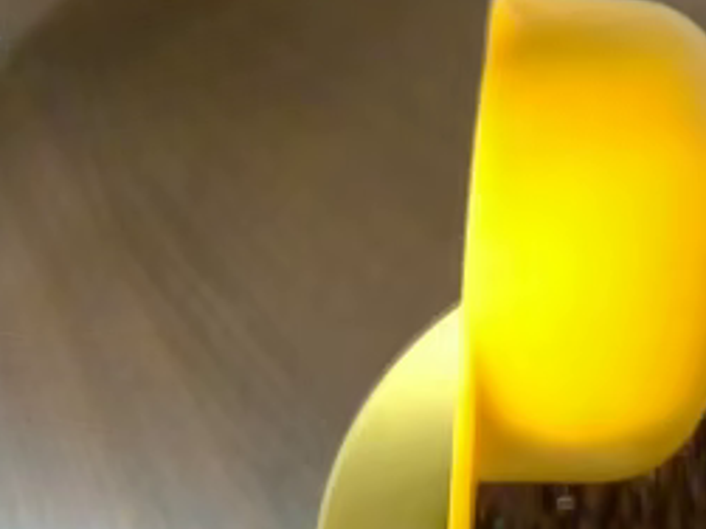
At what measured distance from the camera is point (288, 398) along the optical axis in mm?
382

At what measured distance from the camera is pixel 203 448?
392 mm

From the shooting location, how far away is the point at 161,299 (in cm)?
48.1

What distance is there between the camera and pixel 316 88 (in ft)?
1.72

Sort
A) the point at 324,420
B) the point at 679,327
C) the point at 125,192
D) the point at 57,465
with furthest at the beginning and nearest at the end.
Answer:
the point at 125,192, the point at 57,465, the point at 324,420, the point at 679,327

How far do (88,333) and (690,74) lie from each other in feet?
1.40

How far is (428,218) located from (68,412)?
204 millimetres

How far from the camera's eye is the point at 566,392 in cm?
10.8

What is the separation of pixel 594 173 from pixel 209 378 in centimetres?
32.8

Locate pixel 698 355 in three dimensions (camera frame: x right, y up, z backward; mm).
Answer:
(43, -11, -110)

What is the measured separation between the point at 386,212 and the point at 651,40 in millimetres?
304

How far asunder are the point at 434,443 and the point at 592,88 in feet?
0.47

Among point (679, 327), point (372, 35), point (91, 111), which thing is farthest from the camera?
point (91, 111)

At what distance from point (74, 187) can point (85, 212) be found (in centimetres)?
3.8

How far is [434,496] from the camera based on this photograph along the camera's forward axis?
0.24m

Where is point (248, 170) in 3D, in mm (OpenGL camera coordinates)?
(-55, 51, -510)

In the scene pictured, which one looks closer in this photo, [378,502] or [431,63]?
[378,502]

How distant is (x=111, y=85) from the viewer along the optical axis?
0.69 metres

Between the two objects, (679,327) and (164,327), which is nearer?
(679,327)

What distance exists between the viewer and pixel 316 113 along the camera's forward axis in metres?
0.51

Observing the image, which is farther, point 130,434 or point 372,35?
point 372,35

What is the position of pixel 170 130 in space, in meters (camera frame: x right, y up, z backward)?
(-0.112, 0.083, -0.594)

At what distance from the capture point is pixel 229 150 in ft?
1.76
